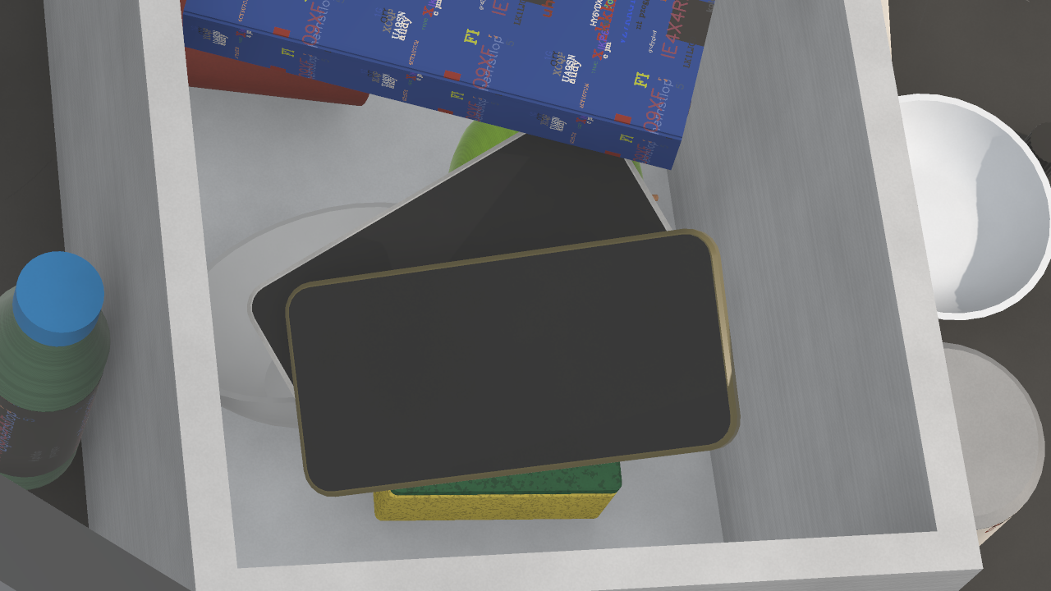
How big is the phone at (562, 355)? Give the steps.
Physical span: about 15.8 cm
Opposite edges: (294, 389), (730, 335)
Span in pixels = sqrt((730 - 294)^2 + (389 - 335)^2) = 439 px
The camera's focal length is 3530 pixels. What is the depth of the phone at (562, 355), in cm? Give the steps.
Distance = focal length * physical span / span in pixels = 3530 * 15.8 / 439 = 127.0 cm
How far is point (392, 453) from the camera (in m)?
1.23
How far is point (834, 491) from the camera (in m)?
1.25
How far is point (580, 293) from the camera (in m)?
1.21
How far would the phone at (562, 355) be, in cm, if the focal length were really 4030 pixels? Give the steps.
Distance = focal length * physical span / span in pixels = 4030 * 15.8 / 439 = 145.0 cm
